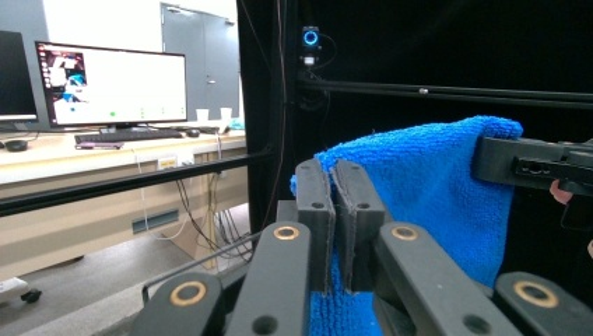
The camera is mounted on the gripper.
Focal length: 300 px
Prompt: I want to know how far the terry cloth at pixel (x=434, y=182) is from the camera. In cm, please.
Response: Roughly 16.3 centimeters from the viewpoint.

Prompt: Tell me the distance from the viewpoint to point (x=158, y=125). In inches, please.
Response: Estimated at 65.3 inches.

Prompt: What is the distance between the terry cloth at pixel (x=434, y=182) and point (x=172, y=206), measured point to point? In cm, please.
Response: Around 145.5 centimeters, point to point.

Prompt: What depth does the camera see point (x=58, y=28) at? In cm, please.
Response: Close to 272.5 centimeters.

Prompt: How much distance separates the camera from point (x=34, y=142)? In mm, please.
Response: It's about 1237 millimeters away.

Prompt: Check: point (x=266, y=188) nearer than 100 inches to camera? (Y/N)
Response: Y

